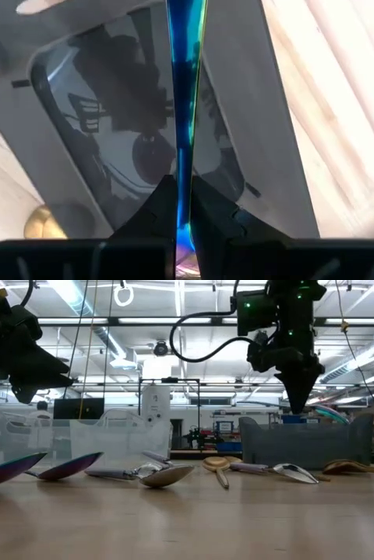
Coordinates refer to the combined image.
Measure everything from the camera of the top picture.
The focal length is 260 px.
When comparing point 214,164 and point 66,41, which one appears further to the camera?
point 214,164

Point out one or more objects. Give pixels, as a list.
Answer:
- blue-purple spoon (184, 101)

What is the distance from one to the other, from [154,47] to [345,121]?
18.3 centimetres

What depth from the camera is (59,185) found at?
0.655ft

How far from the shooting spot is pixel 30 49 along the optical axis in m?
0.170

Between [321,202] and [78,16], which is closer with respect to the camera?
[78,16]

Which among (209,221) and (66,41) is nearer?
(209,221)

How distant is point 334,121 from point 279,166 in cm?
6.3

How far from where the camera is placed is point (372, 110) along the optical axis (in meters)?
0.245

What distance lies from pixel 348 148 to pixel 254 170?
0.305 feet

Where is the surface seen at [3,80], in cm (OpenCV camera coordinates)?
(-13.3, -4.3, 17.0)

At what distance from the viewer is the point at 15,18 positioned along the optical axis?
0.534 feet

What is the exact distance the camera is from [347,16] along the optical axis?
0.711ft

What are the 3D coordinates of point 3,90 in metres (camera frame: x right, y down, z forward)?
(-0.134, -0.036, 0.172)

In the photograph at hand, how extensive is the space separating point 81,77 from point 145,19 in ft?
0.207

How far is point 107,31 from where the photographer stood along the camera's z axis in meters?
0.178

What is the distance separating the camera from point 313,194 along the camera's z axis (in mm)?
256

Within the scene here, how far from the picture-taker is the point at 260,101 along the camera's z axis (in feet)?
0.716
